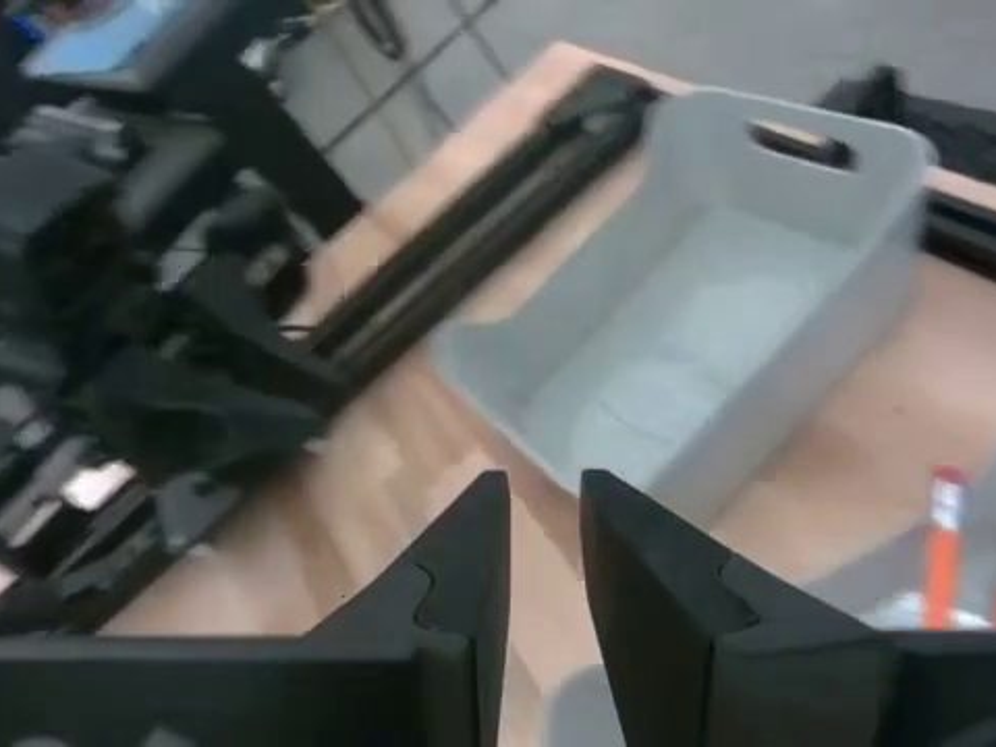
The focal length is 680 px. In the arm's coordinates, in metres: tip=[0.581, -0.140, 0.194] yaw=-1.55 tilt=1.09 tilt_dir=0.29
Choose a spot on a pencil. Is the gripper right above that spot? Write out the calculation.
Pencil: at (949, 480)
Going straight down, the gripper lands at: (759, 727)
Error right in the picture ~ 0.081 m
Error up in the picture ~ 0.053 m
Picture right, in the arm's axes = (cos(yaw), sin(yaw)) = (cos(-1.55), sin(-1.55)) = (0.021, -1.000)
Picture up, in the arm's axes = (-sin(yaw), cos(yaw)) = (1.000, 0.021)
Move = error right * picture right + error up * picture up = 0.081 * (0.021, -1.000) + 0.053 * (1.000, 0.021) = (0.055, -0.080) m
Target = tip + move = (0.581, -0.140) + (0.055, -0.080) = (0.636, -0.220) m
Length of the move = sqrt(0.055**2 + (-0.080)**2) = 0.097 m
Lined up (within 0.02 m)? 0.097 >= 0.02, so no
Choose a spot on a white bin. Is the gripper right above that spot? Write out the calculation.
White bin: at (654, 372)
Going straight down, the gripper lands at: (759, 727)
Error right in the picture ~ -0.012 m
Error up in the picture ~ 0.170 m
Picture right, in the arm's axes = (cos(yaw), sin(yaw)) = (cos(-1.55), sin(-1.55)) = (0.021, -1.000)
Picture up, in the arm's axes = (-sin(yaw), cos(yaw)) = (1.000, 0.021)
Move = error right * picture right + error up * picture up = -0.012 * (0.021, -1.000) + 0.170 * (1.000, 0.021) = (0.170, 0.016) m
Target = tip + move = (0.581, -0.140) + (0.170, 0.016) = (0.751, -0.124) m
Length of the move = sqrt(0.170**2 + 0.016**2) = 0.171 m
Lined up (within 0.02 m)? 0.171 >= 0.02, so no
